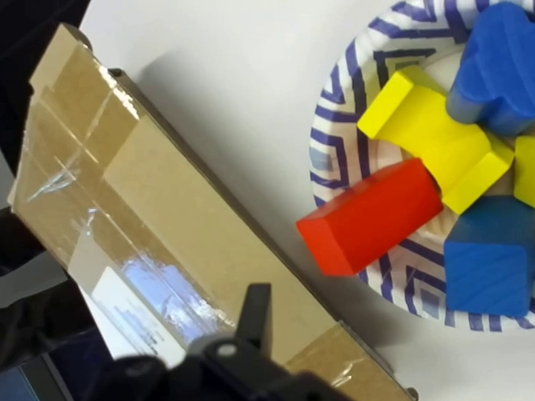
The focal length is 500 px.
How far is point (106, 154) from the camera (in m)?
0.26
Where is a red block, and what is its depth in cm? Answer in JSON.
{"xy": [352, 229], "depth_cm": 21.0}
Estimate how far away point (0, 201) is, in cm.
149.3
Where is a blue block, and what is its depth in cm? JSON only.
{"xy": [491, 243], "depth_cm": 18.0}
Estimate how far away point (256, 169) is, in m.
0.30
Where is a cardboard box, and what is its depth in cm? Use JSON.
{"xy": [126, 207], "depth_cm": 26.6}
